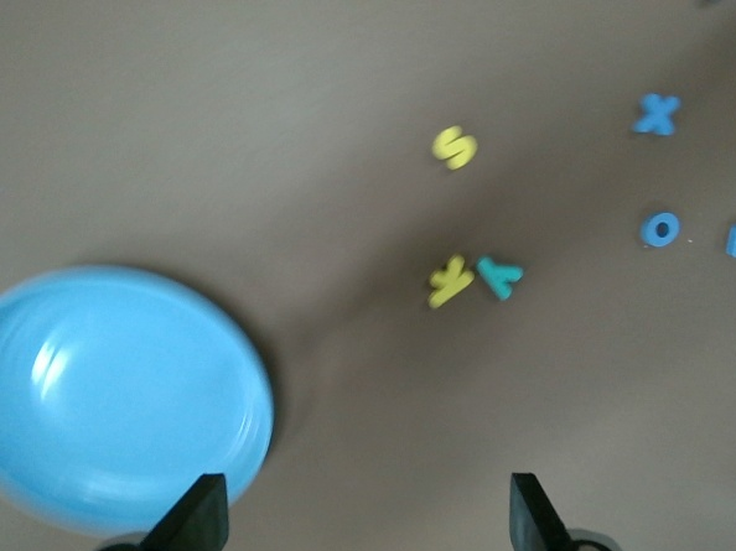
the blue plate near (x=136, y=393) distance along gripper axis = 0.17 m.
the blue plate left/right of gripper = Left.
